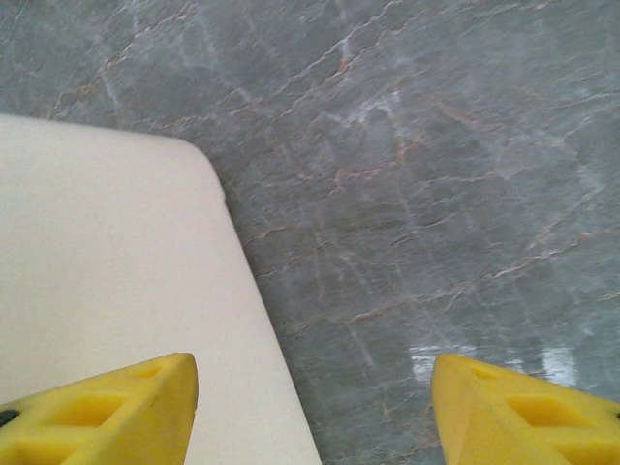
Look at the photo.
Query: Please estimate how far the point at <556, 274> lies from the point at <296, 319>.
A: 12.2 cm
B: 3.4 cm
C: 8.0 cm
D: 5.2 cm
Result: A
Query: Work out how far the point at <139, 417> is from the point at <354, 424>.
A: 8.4 cm
B: 16.4 cm
C: 4.3 cm
Result: B
Query: Depth-wise, how much farther is the point at <298, 362> than the point at <139, 417>?
A: 4.6 cm
B: 14.1 cm
C: 9.7 cm
D: 6.7 cm
Result: B
